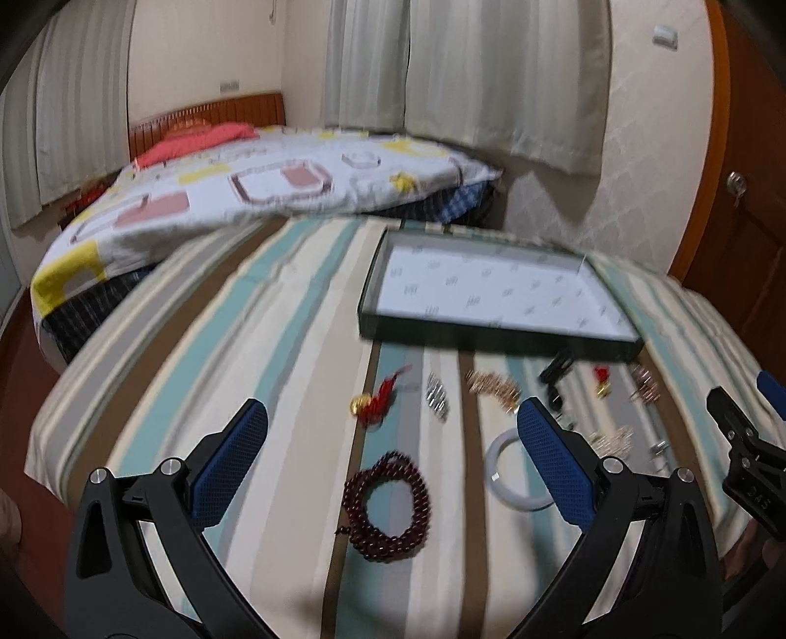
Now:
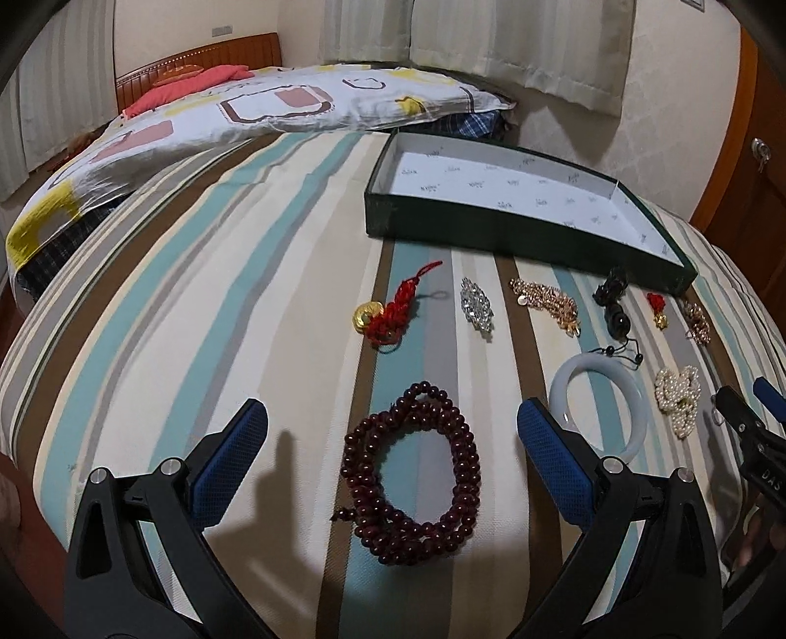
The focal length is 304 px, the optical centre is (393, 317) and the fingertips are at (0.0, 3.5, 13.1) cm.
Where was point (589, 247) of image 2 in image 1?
[540, 338]
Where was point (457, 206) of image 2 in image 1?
[429, 322]
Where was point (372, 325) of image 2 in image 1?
[362, 412]
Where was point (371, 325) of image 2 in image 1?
[361, 412]
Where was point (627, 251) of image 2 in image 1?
[573, 337]
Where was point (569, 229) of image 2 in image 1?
[519, 331]
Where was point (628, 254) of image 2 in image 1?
[575, 338]
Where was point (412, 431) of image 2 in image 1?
[387, 481]
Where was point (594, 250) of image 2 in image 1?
[544, 339]
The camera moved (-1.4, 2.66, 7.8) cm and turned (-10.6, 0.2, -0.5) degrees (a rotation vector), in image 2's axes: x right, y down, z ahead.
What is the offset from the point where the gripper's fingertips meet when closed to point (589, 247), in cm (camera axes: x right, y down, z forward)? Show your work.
Match in image 1: (540, 338)
Lens distortion: too large to triangulate
Depth ≈ 19.6 cm
Right of the camera ≈ 15.3 cm
Down from the camera ≈ -5.4 cm
From the fingertips = (right, down, depth) − fingertips = (15.3, -5.4, 19.6) − (0.0, 3.5, 13.1) = (15.3, -8.9, 6.5) cm
Is that point where the fingertips would close? no
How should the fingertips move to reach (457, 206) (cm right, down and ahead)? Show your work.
Match in image 1: (429, 322)
Lens distortion: too large to triangulate
Depth ≈ 19.0 cm
Right of the camera ≈ 4.3 cm
Down from the camera ≈ -7.4 cm
From the fingertips = (right, down, depth) − fingertips = (4.3, -7.4, 19.0) − (0.0, 3.5, 13.1) = (4.3, -10.9, 5.9) cm
Is that point where the fingertips would close? no
